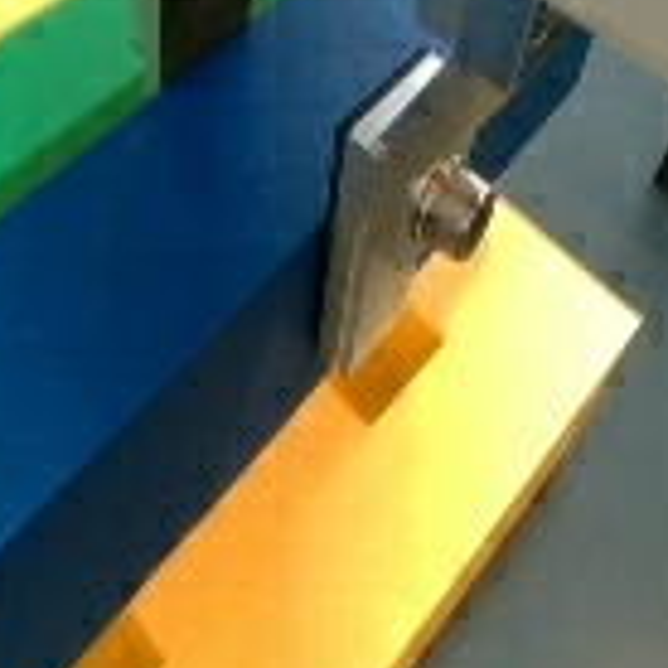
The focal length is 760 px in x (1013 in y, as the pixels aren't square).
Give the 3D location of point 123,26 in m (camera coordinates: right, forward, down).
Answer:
(-0.061, 0.218, -0.067)

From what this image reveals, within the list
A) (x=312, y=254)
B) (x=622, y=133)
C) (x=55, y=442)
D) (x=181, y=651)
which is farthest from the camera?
(x=622, y=133)

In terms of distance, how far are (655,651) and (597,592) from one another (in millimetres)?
20

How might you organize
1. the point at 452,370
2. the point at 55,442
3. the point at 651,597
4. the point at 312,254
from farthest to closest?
1. the point at 651,597
2. the point at 452,370
3. the point at 312,254
4. the point at 55,442

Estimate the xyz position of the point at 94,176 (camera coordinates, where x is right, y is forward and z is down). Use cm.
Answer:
(-3.9, 12.0, -1.9)

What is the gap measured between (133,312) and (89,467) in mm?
20

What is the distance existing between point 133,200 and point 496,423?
11.7cm

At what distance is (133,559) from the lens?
0.111 meters

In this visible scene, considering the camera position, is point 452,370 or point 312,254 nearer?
point 312,254

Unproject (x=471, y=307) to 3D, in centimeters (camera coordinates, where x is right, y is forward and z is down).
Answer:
(3.8, 22.2, -0.5)

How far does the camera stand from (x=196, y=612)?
6.55 inches

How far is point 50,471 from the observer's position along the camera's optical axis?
0.091m

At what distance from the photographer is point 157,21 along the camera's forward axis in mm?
127

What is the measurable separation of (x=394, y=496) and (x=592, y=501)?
0.332 feet

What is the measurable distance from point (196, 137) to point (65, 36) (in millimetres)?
109

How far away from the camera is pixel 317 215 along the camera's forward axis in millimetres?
119

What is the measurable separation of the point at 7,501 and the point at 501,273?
16.8cm

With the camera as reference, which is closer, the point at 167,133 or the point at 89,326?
the point at 89,326

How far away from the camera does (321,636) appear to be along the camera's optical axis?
16.8cm

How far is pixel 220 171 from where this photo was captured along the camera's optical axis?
122mm

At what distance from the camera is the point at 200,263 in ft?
0.367

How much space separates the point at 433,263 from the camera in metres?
0.228

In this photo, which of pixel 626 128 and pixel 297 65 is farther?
pixel 626 128
